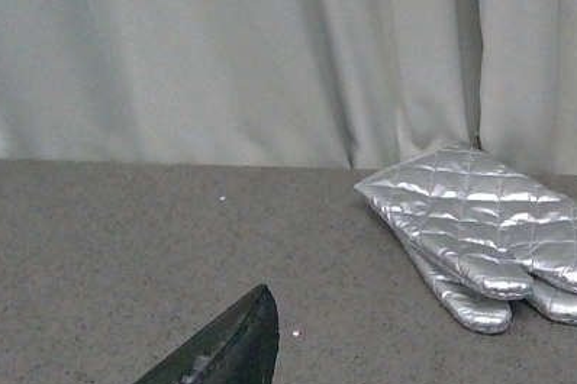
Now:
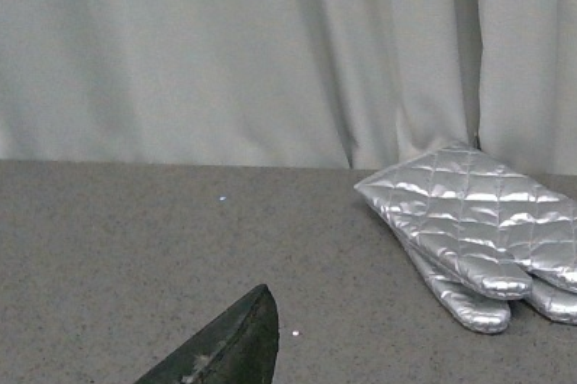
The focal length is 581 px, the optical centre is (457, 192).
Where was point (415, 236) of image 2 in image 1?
[416, 236]
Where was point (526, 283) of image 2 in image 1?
[527, 283]
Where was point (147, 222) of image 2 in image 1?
[147, 222]
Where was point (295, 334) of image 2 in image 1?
[295, 334]
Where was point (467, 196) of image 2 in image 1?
[468, 196]
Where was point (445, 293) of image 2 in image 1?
[446, 293]
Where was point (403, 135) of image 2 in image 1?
[404, 135]
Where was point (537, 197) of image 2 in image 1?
[538, 197]
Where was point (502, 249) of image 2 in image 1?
[503, 250]
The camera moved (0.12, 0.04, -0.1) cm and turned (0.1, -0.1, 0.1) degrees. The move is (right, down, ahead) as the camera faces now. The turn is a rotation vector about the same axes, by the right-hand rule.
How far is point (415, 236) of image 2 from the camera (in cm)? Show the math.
Match in image 1: (416, 236)
Lens distortion: small
With the camera's turn undone = (416, 236) rotated by (-0.1, 0.1, -0.1) degrees = (417, 237)
Disparity in x = 417 - 415 = 2 px, too small to triangulate
Depth by eye: about 52.3 cm
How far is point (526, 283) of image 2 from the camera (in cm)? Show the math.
Match in image 1: (527, 283)
Lens distortion: small
With the camera's turn undone = (527, 283) rotated by (-0.1, 0.1, -0.1) degrees = (528, 284)
Disparity in x = 528 - 526 = 2 px, too small to triangulate
Depth by eye: about 46.2 cm
